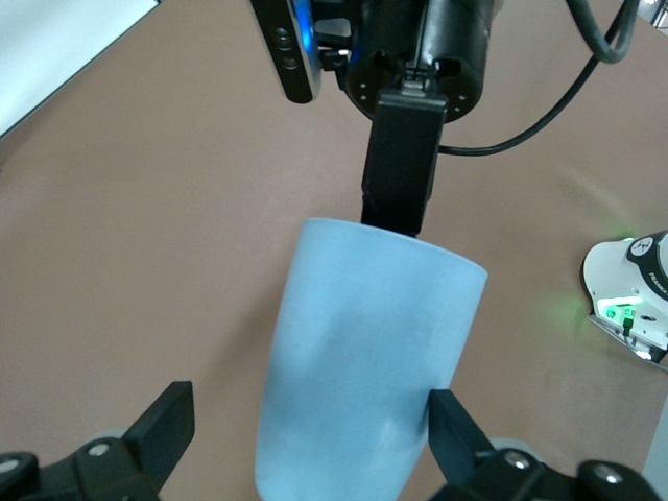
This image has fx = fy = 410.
Vertical offset of the light-blue cup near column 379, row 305 w.r.t. gripper axis, tool frame. Answer in metres. Answer: up by 0.047
L/R offset to the light-blue cup from the tips, in metres? Answer: right by 0.025
